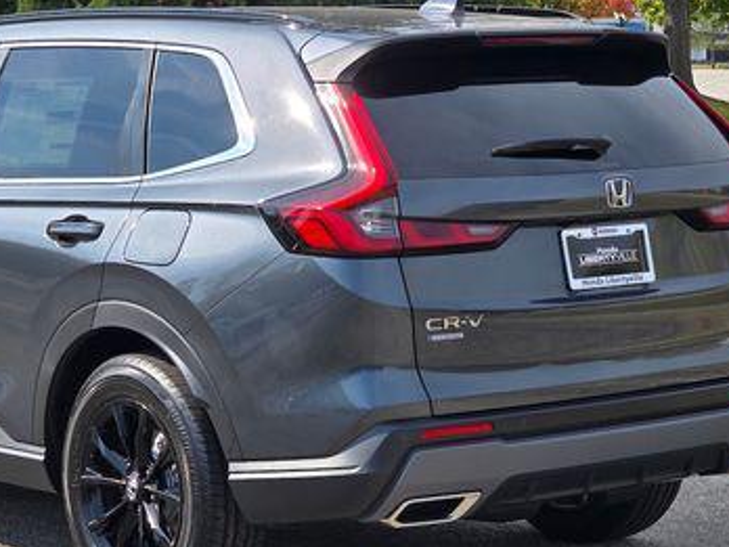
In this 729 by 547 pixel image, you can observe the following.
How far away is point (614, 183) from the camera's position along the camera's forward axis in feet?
19.2

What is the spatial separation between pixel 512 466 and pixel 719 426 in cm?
82

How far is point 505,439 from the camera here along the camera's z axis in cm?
555

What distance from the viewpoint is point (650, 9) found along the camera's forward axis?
56483 millimetres

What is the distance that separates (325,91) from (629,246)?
0.98m

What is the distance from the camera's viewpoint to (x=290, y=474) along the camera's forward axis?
5.52 metres

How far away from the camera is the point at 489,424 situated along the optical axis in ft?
18.1

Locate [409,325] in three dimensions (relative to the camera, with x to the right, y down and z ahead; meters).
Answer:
(0.12, 0.14, 5.44)

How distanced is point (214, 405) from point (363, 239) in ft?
2.12

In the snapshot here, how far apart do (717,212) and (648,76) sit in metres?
0.49

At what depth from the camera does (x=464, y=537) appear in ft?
23.1

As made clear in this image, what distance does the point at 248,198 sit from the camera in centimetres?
564

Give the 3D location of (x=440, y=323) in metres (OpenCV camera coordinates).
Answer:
(0.20, 0.13, 5.48)

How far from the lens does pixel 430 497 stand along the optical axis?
18.0 feet

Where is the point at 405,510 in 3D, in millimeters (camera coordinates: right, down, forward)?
(109, 633, 5499)

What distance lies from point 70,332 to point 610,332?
1.59m

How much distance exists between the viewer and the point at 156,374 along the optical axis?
580cm

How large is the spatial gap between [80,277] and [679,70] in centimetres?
2207
